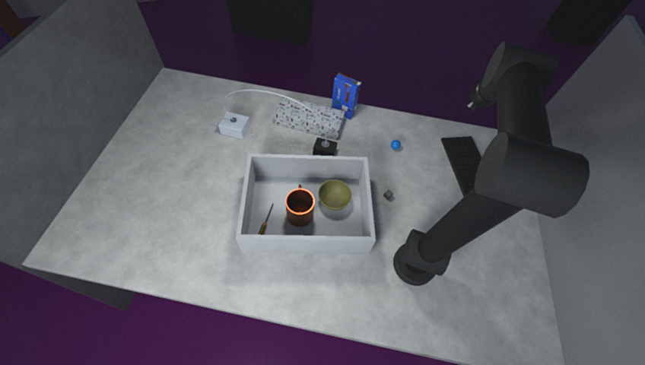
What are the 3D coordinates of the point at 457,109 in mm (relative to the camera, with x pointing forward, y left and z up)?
(2373, -1001, 539)

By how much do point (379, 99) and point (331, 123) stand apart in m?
1.273

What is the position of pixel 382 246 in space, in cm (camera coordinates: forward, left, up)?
(104.4, -19.5, -21.0)

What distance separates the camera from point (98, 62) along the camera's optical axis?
107.8 centimetres

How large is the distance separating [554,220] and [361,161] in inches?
25.92

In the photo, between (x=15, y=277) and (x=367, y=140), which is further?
(x=15, y=277)

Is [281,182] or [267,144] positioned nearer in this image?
[281,182]

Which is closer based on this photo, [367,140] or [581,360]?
[581,360]

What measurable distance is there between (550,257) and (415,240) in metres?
0.512

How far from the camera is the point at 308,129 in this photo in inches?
49.67

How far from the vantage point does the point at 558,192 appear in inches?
17.02

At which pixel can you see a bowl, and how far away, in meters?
(335, 195), 1.128 meters

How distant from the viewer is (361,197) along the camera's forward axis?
3.612 feet

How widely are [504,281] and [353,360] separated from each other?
0.809m

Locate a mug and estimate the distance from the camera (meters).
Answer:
[300,204], 1.099 meters

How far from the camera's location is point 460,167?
3.978 feet

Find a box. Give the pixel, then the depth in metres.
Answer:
[345,95], 1.242 metres

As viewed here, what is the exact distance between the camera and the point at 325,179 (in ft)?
3.825

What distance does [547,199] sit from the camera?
1.446 feet

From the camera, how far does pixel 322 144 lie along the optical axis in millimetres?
1185
